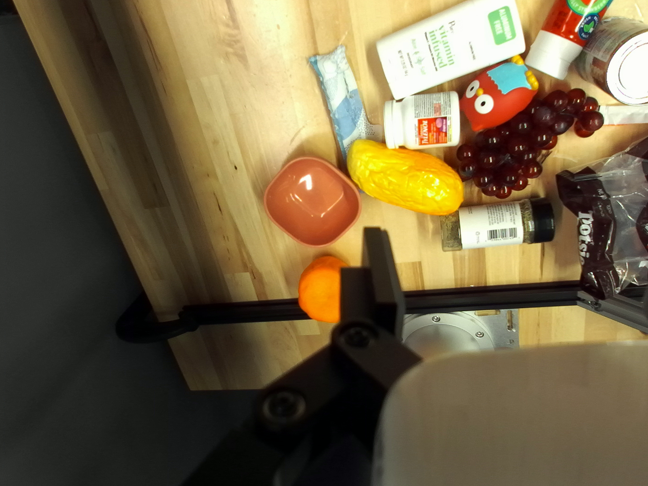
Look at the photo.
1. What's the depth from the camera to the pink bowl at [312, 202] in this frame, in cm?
52.1cm.
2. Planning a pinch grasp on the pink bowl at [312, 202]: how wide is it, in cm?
9.5cm.
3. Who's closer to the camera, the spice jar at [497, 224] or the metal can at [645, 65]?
The metal can.
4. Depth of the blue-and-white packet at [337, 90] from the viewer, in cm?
45.4cm.
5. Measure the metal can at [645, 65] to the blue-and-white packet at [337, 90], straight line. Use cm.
24.6cm.
